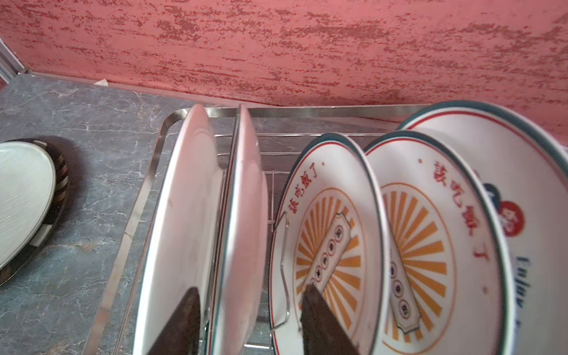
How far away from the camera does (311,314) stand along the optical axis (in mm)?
83

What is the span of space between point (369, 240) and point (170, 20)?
0.37 m

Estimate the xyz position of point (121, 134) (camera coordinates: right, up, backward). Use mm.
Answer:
(-261, 64, -402)

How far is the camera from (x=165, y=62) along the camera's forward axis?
422mm

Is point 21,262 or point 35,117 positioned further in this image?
point 35,117

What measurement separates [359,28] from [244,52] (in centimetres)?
15.6

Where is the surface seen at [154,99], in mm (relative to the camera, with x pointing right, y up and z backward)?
(-228, 127, -439)

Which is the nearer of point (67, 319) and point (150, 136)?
point (67, 319)

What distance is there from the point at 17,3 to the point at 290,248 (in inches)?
22.39

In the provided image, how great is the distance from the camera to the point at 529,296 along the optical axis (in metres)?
0.16

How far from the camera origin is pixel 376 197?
0.15 meters

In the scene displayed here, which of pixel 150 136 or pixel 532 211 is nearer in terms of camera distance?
pixel 532 211

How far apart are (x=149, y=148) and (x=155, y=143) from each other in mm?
14

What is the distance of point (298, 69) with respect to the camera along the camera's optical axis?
0.39 metres

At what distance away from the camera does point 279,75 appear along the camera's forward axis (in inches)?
15.90

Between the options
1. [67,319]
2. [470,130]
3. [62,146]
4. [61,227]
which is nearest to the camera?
[470,130]

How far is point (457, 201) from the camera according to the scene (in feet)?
0.58

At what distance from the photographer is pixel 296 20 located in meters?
0.33

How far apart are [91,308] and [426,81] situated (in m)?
0.47

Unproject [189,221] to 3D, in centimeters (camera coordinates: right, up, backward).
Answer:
(-4.8, -2.1, -13.5)

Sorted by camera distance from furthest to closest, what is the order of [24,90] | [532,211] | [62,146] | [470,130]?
[24,90], [62,146], [470,130], [532,211]

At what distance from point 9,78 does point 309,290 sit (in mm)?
760

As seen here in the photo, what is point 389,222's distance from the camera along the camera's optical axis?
9.32 inches
